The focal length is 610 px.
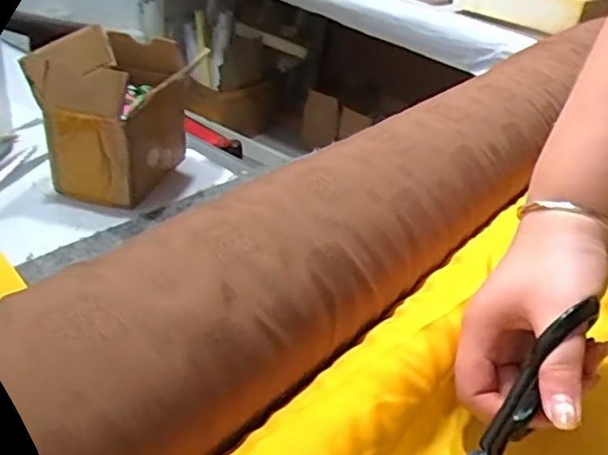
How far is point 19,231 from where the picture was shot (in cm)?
52.7

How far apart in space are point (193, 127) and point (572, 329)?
1.165 m

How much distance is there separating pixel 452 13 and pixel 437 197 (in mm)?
1143

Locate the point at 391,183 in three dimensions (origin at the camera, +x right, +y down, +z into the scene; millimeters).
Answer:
(61, -31, 420)

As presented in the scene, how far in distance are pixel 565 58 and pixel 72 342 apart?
0.661 m

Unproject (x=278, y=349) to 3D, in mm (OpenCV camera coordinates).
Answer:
(-13, 64, 319)

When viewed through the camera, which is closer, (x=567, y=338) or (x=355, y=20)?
(x=567, y=338)

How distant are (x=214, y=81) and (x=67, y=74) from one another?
163.8cm

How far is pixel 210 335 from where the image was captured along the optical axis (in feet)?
0.962

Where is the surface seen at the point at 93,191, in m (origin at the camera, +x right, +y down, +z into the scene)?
(-0.197, -0.033, 0.568)

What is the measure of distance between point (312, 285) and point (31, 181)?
1.212ft

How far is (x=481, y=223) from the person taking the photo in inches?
19.77

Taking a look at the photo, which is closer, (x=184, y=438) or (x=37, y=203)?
(x=184, y=438)

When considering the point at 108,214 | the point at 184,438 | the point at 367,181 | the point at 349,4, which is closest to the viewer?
the point at 184,438

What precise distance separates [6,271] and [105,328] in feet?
0.752

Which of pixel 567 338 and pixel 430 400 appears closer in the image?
pixel 567 338

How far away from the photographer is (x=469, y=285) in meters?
0.422

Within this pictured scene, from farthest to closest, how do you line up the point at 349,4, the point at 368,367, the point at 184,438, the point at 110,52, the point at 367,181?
1. the point at 349,4
2. the point at 110,52
3. the point at 367,181
4. the point at 368,367
5. the point at 184,438

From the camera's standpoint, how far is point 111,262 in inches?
12.33

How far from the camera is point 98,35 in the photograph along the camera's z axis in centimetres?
60.7

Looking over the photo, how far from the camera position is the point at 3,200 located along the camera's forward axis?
0.552m

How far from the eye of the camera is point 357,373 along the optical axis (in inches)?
13.43

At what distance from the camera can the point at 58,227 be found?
1.751 ft
